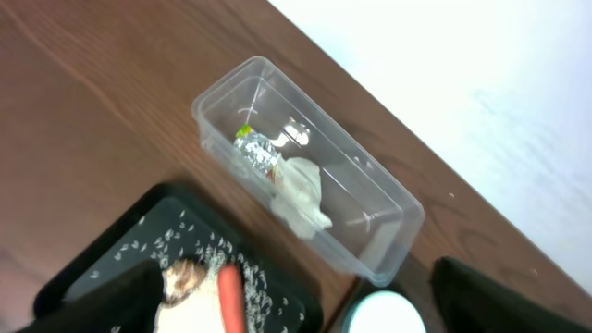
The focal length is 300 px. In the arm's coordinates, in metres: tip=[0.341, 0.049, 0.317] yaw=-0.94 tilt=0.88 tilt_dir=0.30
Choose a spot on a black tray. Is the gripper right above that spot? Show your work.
Black tray: at (169, 200)
Where the gripper would land: (203, 276)
Gap right in the image ≈ -0.052 m
Gap up in the image ≈ 0.094 m
Image right, in the arm's axes = (cos(yaw), sin(yaw)) = (cos(-0.94), sin(-0.94)) = (0.590, -0.808)
Image up, in the arm's axes = (-sin(yaw), cos(yaw)) = (0.808, 0.590)
Move = gap right × image right + gap up × image up = -0.052 × (0.590, -0.808) + 0.094 × (0.808, 0.590) = (0.045, 0.097) m
New position = tip + move = (0.341, 0.049) + (0.045, 0.097) = (0.386, 0.146) m
Distance to move = √(0.045² + 0.097²) = 0.107 m
Lined up (within 0.02 m)? 0.107 ≥ 0.02, so no
